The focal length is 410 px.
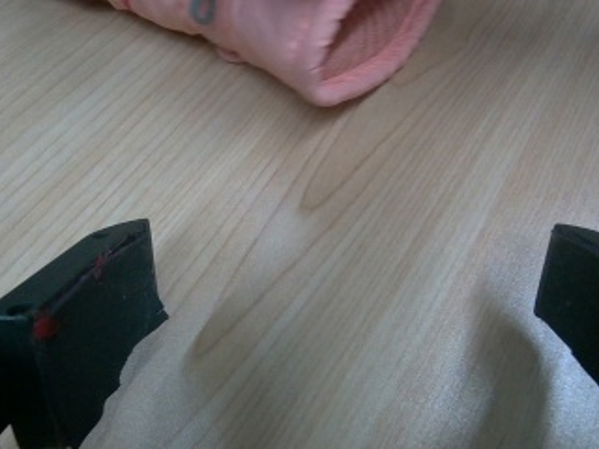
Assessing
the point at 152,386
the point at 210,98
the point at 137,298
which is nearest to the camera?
the point at 137,298

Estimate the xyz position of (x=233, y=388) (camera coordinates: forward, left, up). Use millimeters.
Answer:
(101, 16, -41)

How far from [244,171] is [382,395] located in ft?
0.258

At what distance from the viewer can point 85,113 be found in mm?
155

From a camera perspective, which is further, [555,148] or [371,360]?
[555,148]

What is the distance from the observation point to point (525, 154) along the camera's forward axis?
0.124m

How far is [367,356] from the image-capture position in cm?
10.1

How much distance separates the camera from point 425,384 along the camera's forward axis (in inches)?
3.79

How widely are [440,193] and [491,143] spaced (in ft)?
0.085

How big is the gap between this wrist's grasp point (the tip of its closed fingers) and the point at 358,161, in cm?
3.3

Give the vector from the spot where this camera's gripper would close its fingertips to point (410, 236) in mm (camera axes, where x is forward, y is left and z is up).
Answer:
(2, -19, 4)

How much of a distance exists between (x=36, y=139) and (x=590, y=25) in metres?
0.210

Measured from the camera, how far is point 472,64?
145mm

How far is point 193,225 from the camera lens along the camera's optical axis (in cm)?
12.5

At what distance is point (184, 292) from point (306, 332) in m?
0.036

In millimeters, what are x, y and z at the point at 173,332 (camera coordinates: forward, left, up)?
(110, 34, -29)

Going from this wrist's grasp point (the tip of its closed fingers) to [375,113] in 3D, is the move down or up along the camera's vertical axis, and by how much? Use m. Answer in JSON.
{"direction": "up", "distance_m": 0.046}

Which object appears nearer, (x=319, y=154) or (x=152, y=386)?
(x=152, y=386)

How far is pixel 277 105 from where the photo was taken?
14.5 cm

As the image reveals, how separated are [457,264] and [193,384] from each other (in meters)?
0.076

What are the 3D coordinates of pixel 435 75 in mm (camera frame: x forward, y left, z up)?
(144, -49, 53)

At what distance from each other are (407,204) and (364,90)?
0.152 feet

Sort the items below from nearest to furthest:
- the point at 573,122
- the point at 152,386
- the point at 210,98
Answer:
the point at 152,386 < the point at 573,122 < the point at 210,98

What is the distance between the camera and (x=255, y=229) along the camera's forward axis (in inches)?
4.81

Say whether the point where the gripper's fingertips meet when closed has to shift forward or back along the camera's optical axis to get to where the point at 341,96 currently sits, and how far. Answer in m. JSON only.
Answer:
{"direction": "forward", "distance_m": 0.022}

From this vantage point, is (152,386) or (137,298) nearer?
(137,298)

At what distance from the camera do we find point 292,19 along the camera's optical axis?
0.118 m
